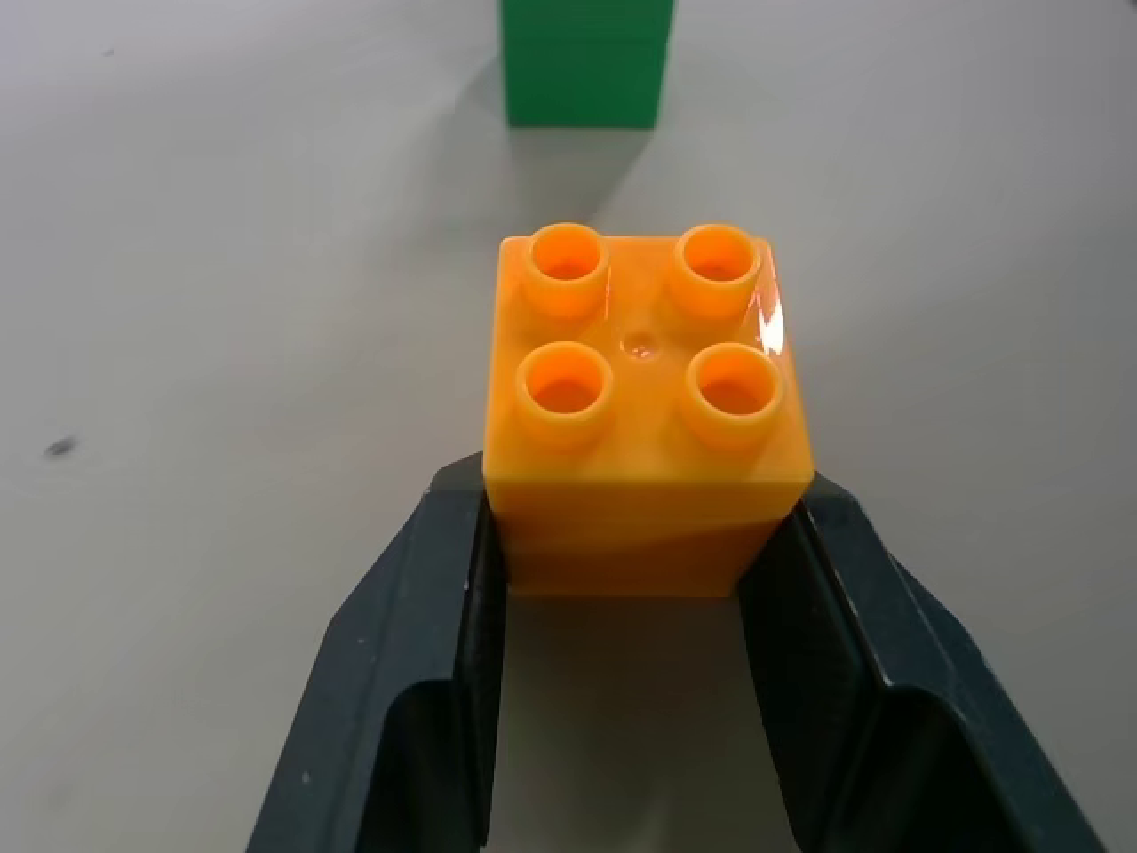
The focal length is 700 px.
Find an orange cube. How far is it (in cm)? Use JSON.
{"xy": [649, 461], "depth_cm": 7.0}
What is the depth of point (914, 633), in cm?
6.2
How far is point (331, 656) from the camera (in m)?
0.06
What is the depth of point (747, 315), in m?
0.08
